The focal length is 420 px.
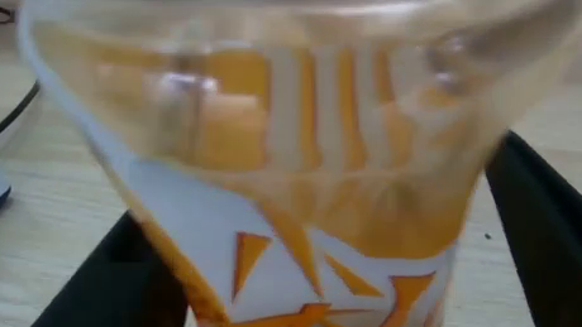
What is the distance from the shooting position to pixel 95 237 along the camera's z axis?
0.236m

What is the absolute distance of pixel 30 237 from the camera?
0.242 metres

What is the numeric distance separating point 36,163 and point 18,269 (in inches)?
3.70

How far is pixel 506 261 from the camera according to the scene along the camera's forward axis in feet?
0.634

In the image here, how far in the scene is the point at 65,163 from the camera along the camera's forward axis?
11.46 inches

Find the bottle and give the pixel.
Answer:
(297,116)

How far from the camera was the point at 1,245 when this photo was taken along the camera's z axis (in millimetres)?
241

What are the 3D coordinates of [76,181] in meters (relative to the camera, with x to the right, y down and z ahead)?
(-0.136, 0.011, 0.275)

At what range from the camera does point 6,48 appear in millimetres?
452

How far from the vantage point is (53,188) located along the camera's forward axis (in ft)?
0.895

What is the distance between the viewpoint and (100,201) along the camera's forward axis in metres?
0.257

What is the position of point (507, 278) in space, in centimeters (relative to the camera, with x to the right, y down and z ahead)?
(10.1, 5.4, 18.7)

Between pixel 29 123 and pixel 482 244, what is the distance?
33.6 cm
